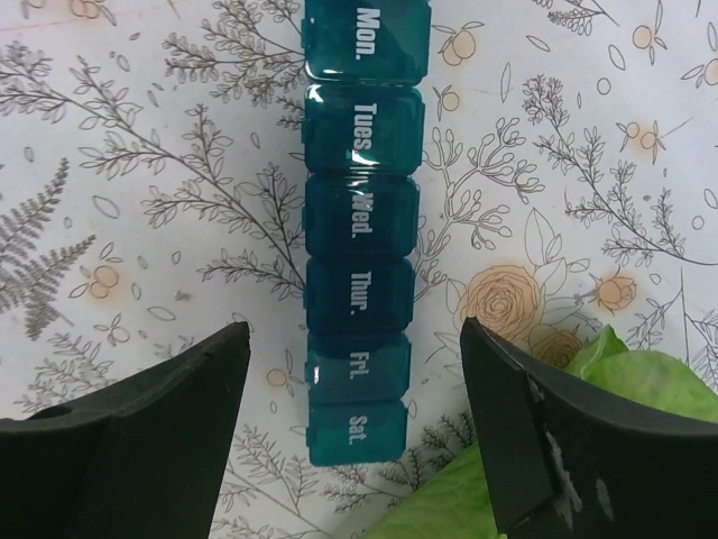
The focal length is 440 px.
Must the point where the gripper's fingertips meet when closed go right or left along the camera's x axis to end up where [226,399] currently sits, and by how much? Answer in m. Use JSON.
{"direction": "left", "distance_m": 0.036}

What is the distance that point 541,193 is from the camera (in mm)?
183

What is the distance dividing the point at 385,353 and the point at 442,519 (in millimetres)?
72

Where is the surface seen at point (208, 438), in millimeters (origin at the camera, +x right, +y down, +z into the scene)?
(-38, 41, 109)

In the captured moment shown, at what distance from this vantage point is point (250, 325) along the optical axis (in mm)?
181

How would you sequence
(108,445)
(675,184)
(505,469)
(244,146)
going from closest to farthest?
(108,445) → (505,469) → (244,146) → (675,184)

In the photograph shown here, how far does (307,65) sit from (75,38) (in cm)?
7.9

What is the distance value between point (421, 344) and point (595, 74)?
5.10 inches

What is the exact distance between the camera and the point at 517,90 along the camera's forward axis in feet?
0.557

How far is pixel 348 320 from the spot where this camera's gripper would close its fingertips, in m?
0.013

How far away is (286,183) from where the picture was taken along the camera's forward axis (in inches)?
6.59

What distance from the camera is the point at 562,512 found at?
0.251ft

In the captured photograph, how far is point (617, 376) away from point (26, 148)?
22.8cm

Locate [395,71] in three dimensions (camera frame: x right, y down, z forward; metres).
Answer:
(0.011, -0.065, 0.140)

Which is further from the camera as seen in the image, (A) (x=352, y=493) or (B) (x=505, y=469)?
(A) (x=352, y=493)

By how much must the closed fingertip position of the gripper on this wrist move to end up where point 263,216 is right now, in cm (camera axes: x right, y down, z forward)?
(-3.6, -4.1, 2.0)

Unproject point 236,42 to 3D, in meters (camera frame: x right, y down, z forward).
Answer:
(-0.043, -0.081, 0.152)

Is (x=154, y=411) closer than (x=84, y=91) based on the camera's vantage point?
Yes

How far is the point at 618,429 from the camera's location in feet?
0.199

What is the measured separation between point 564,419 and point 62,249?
174 mm

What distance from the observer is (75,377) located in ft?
0.580

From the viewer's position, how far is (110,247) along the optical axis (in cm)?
16.5

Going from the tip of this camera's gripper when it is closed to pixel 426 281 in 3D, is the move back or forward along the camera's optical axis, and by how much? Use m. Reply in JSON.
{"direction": "forward", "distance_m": 0.037}

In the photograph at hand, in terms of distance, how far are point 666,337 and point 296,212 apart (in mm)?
186

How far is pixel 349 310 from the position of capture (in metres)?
0.160

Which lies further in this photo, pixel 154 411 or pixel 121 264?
pixel 121 264

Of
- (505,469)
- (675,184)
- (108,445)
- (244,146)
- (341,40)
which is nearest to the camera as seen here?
(108,445)
